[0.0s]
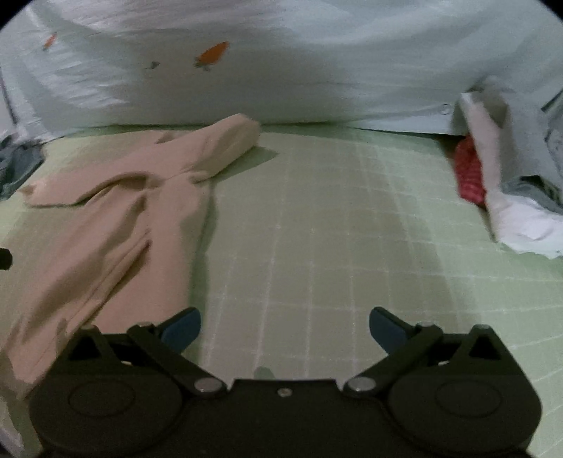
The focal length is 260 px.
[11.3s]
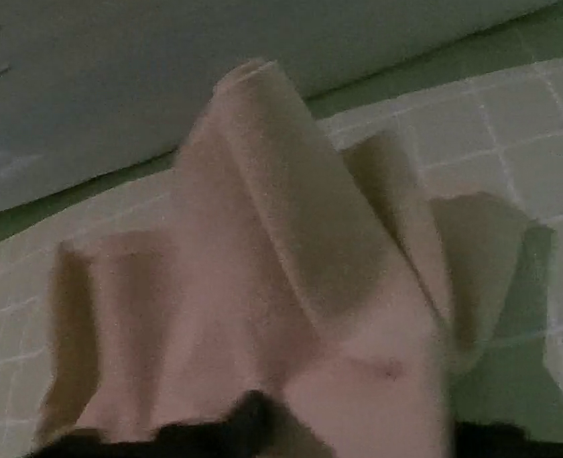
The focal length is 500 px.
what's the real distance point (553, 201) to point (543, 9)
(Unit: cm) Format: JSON {"result_cm": 16.3}
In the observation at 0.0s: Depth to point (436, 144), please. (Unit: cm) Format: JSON {"result_cm": 46.7}
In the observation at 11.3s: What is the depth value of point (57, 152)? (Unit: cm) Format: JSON {"result_cm": 37.2}
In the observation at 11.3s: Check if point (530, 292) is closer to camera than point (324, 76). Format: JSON {"result": true}
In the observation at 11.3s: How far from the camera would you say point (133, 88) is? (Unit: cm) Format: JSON {"result_cm": 31.1}
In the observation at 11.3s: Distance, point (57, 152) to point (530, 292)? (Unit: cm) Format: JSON {"result_cm": 35.3}
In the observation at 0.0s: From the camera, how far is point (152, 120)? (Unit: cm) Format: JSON {"result_cm": 44.7}
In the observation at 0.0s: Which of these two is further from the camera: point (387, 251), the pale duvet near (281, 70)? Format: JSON {"result": "pale duvet near (281, 70)"}
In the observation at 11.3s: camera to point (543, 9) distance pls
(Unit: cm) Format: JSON {"result_cm": 26.7}
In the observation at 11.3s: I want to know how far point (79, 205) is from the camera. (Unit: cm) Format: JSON {"result_cm": 38.8}
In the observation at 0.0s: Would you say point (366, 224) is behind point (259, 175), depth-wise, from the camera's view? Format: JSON {"result": false}
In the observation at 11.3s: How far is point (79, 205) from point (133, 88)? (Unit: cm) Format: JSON {"result_cm": 12.6}
